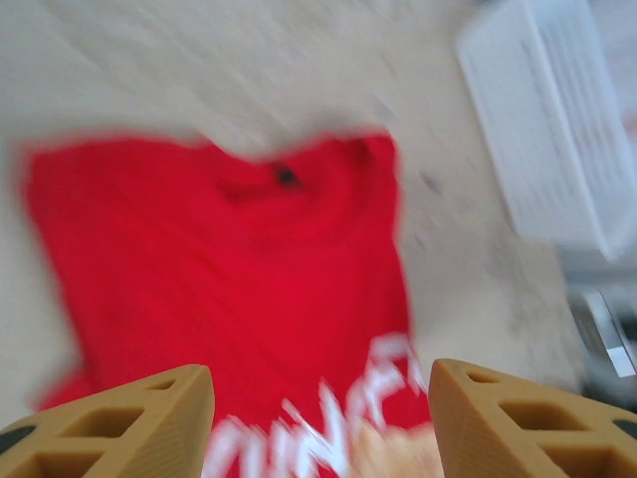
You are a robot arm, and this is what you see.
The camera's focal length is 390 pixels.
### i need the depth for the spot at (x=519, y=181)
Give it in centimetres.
48.3 cm.

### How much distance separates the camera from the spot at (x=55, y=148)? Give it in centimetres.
20.1 cm.

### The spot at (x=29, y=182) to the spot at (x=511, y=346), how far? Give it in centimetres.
50.5 cm.

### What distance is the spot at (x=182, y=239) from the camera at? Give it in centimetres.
22.1 cm.

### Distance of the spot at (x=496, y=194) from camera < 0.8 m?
Yes.

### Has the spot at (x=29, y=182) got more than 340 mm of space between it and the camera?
No.

